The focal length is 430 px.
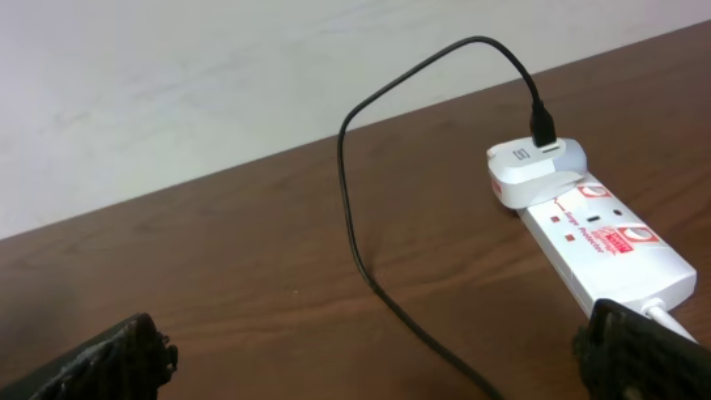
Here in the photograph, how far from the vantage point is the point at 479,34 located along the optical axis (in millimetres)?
550

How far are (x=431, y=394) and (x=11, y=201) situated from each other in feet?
2.314

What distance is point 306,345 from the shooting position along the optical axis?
0.313 metres

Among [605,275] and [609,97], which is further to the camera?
[609,97]

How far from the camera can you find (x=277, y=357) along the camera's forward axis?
31.2cm

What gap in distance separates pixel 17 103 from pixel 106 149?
118 mm

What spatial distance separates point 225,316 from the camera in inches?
14.42

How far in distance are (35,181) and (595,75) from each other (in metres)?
0.794

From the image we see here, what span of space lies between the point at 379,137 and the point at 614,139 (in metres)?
0.271

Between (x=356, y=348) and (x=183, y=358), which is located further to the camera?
(x=183, y=358)

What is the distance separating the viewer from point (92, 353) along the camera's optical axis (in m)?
0.075

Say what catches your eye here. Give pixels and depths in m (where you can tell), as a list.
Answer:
- cable (352, 232)
- socket (596, 225): 0.288 m
- pale wall (275, 49): 0.545 m

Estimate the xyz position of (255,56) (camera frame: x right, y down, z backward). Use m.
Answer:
(-0.130, -0.186, -0.549)

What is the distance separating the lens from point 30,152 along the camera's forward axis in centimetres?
60.6

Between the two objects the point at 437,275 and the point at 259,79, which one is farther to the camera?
the point at 259,79

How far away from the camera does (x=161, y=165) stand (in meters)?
0.627

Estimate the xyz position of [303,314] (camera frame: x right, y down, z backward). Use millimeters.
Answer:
(-41, 91, -339)

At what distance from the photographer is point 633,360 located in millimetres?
78
